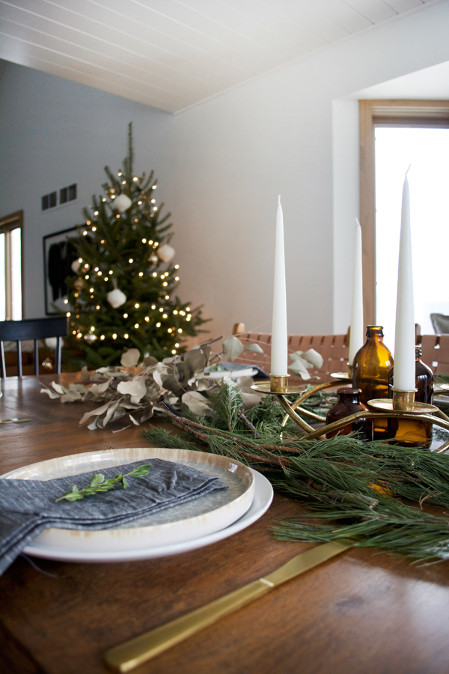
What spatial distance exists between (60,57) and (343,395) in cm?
368

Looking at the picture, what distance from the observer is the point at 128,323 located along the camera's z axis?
3605mm

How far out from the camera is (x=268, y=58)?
10.4ft

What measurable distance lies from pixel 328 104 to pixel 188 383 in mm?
2870

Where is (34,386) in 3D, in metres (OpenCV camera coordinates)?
(-0.53, 0.14, 1.30)

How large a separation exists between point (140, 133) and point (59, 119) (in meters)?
2.00

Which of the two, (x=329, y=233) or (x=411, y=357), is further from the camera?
(x=329, y=233)

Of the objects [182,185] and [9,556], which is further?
[182,185]

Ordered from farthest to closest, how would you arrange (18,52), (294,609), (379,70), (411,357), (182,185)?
(182,185)
(18,52)
(379,70)
(411,357)
(294,609)

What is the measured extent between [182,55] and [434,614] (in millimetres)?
3602

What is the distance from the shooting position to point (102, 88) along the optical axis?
3.80m

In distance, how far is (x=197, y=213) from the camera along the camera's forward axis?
406cm

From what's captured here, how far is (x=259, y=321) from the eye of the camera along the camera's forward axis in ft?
11.5

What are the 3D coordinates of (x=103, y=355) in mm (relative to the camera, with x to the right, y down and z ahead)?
(-916, 139, 3521)

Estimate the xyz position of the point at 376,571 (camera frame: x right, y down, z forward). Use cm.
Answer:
(10, 15, 29)

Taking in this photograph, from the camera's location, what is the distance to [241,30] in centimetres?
283

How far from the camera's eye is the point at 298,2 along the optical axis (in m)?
2.54

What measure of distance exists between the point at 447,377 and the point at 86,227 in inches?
178

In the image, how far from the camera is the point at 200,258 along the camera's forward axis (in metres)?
4.06

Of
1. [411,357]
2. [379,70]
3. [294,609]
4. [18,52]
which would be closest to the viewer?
[294,609]

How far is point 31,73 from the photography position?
646 centimetres

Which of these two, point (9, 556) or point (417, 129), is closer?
point (9, 556)

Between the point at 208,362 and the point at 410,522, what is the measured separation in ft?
1.54
